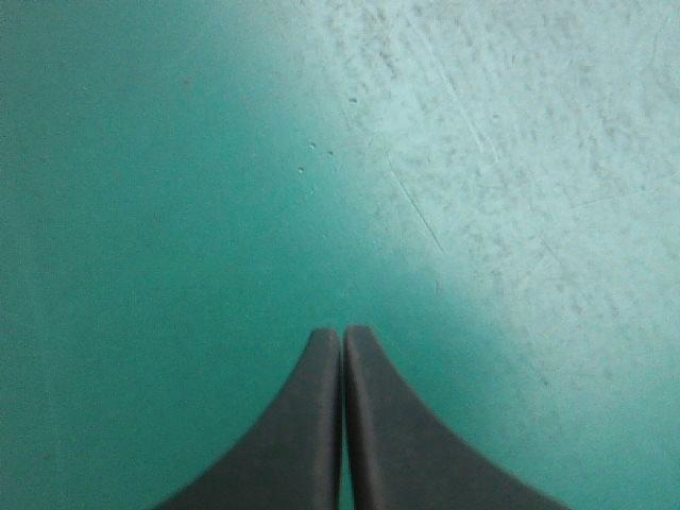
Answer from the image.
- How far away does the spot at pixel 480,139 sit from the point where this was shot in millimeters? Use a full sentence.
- The z-distance from the camera to the spot at pixel 480,139 is 249 millimetres.
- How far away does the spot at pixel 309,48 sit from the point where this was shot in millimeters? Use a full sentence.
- The camera sees the spot at pixel 309,48 at a depth of 272 millimetres.
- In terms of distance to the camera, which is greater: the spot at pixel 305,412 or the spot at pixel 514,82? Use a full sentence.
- Between the spot at pixel 305,412 and the spot at pixel 514,82, the object deeper in the scene is the spot at pixel 514,82.
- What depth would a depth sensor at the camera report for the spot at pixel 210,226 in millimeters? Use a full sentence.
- The range from the camera to the spot at pixel 210,226 is 275 millimetres.
